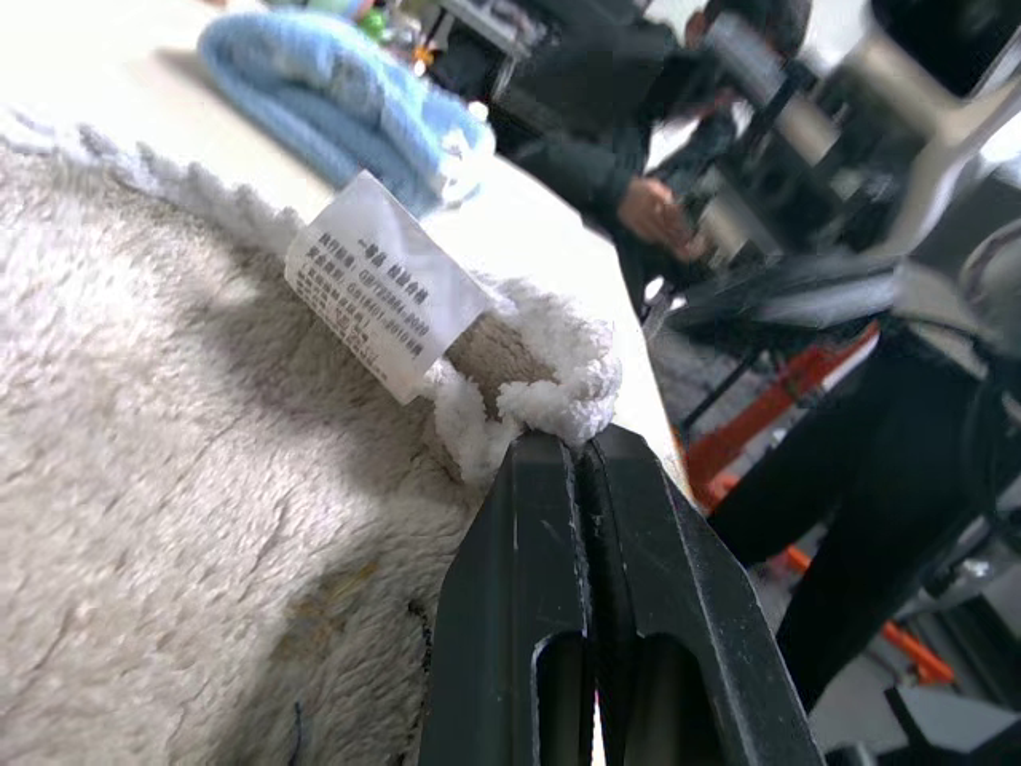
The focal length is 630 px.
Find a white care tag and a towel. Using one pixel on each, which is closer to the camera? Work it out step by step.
White care tag: pixel (380, 283), depth ~ 10.2 cm
Towel: pixel (299, 71), depth ~ 32.3 cm
Depths: 10.2 < 32.3
Closer to the camera: white care tag
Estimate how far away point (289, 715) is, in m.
0.075
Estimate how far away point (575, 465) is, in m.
0.082
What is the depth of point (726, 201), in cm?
18.2
